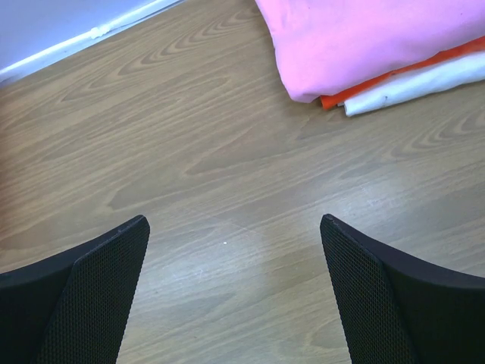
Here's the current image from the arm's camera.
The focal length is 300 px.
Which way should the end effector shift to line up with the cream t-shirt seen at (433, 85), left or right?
Right, I think.

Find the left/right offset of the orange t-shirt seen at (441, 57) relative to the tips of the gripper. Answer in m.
0.19 m to the right, roughly.

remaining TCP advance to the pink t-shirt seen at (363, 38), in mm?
About 182 mm.

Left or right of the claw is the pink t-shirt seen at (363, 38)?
Right, as far as I can tell.

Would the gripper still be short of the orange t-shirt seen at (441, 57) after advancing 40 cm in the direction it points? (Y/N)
N

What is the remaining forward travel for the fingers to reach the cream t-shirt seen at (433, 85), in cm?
18 cm more.

